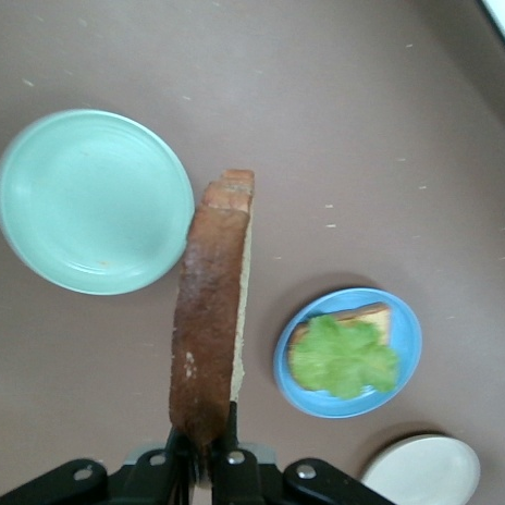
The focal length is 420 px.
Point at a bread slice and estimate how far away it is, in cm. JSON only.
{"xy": [211, 299], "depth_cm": 11.4}
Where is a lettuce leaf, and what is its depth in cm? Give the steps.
Position in the image: (336, 358)
Endpoints: (293, 348), (398, 369)
Size in the image = sqrt((398 - 293)^2 + (369 - 348)^2) = 107 px
True size ≈ 14.5 cm
Depth = focal length * true size / size in the image = 420 * 14.5 / 107 = 56.9 cm
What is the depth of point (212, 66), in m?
0.435
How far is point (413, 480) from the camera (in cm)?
67.7
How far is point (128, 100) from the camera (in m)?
0.435
